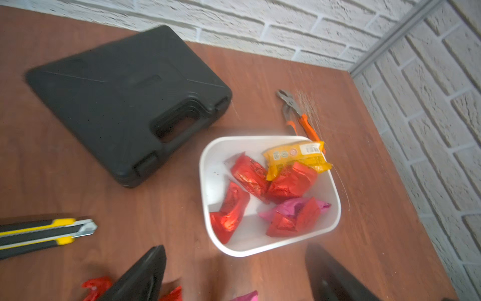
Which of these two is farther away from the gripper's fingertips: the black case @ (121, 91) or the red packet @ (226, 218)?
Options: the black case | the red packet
the black case
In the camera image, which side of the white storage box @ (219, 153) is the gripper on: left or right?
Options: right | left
right
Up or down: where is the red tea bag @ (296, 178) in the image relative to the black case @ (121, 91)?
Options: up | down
down
